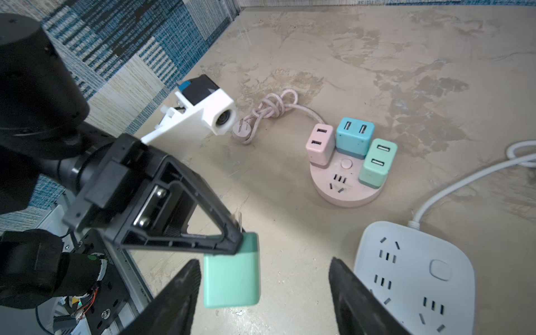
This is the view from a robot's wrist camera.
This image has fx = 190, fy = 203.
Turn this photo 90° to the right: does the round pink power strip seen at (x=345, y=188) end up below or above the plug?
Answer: below
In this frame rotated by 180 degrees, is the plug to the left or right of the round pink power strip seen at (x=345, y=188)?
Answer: right
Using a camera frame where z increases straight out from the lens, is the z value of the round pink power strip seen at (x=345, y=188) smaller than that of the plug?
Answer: no
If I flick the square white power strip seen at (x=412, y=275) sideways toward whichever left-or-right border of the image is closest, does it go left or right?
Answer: right
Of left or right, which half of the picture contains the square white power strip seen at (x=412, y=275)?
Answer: right
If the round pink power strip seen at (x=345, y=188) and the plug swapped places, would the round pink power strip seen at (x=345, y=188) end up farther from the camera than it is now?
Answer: no
